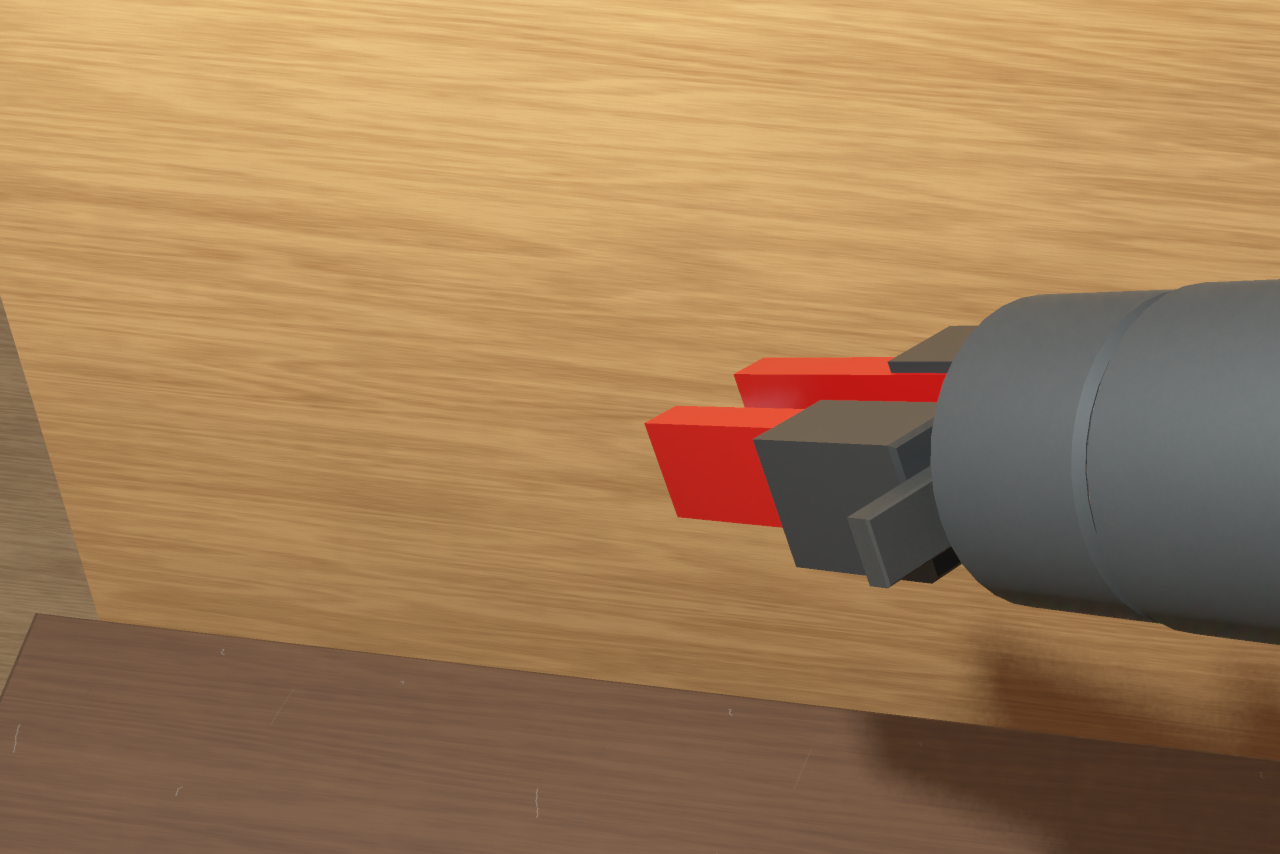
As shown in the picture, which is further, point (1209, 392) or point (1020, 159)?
point (1020, 159)

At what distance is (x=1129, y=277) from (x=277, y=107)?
26.0cm

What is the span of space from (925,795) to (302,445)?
0.25 metres

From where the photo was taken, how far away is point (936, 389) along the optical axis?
43.8cm

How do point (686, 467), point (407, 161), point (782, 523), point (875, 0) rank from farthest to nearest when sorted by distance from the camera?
1. point (407, 161)
2. point (875, 0)
3. point (686, 467)
4. point (782, 523)

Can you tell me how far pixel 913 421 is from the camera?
1.322 ft

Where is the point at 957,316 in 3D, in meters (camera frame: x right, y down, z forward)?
(0.098, -0.034, 0.649)

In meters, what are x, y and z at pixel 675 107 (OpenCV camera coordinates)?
(0.010, -0.092, 0.604)

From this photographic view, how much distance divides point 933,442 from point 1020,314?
29mm

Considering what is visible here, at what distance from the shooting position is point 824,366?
472 millimetres

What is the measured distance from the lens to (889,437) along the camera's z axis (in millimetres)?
399

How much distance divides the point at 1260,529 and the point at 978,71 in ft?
0.91

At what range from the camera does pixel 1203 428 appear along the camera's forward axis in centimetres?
33.7

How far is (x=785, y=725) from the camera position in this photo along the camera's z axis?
70.5cm

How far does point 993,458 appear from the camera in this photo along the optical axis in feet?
1.23

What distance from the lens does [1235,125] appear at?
0.58m

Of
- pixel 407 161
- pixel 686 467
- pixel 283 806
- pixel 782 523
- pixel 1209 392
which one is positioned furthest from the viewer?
pixel 283 806

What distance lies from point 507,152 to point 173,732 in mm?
231

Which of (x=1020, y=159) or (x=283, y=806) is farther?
(x=283, y=806)

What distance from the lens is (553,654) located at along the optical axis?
808 mm

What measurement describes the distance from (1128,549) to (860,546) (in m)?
0.05

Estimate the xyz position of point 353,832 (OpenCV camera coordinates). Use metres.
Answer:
(-0.093, 0.131, 0.676)
